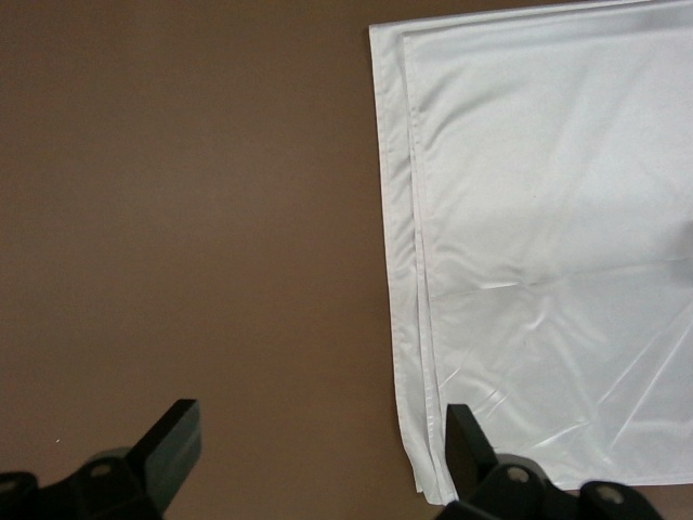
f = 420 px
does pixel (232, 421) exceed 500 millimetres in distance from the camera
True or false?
true
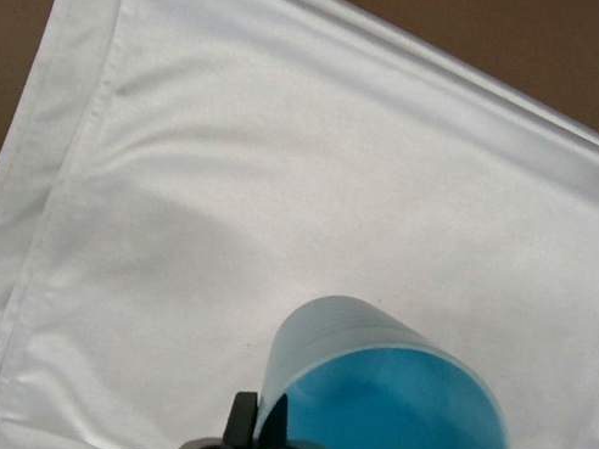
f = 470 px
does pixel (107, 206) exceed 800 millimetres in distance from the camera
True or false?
false
